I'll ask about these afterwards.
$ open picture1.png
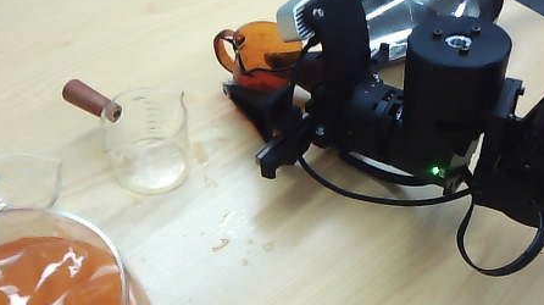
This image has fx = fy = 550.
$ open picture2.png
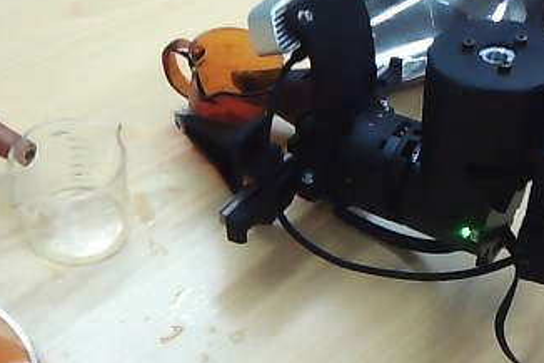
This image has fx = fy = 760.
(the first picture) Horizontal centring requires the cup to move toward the right.
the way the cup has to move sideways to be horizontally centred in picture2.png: right.
